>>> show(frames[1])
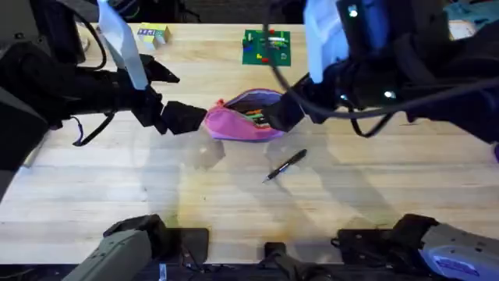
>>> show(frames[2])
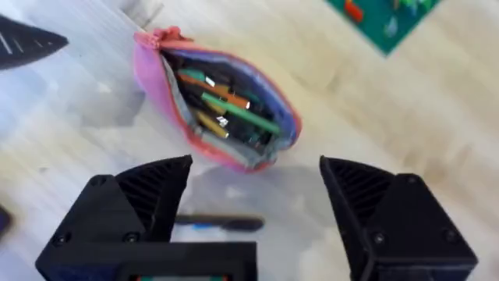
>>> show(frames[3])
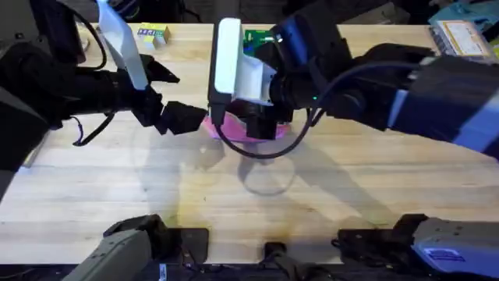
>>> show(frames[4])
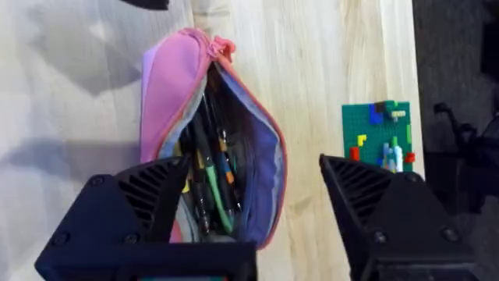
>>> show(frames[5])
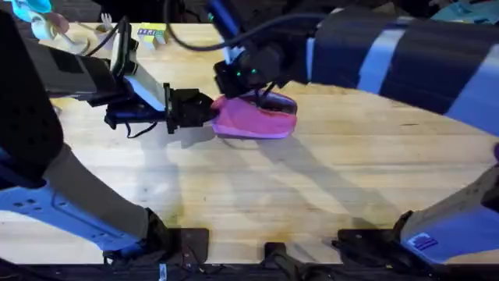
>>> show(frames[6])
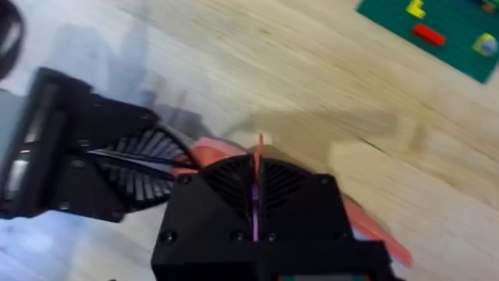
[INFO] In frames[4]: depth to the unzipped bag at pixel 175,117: 21cm
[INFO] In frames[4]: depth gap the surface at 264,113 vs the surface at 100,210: 11cm
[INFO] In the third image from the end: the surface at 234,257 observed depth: 9cm
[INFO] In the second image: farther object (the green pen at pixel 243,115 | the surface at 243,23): The surface at 243,23
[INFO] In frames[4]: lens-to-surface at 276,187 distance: 26cm
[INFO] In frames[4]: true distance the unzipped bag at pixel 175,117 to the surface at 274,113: 18cm
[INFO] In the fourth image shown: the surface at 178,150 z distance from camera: 28cm
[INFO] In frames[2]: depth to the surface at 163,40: 30cm
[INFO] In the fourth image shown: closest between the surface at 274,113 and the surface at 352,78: The surface at 274,113
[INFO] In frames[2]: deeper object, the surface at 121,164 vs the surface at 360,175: The surface at 121,164
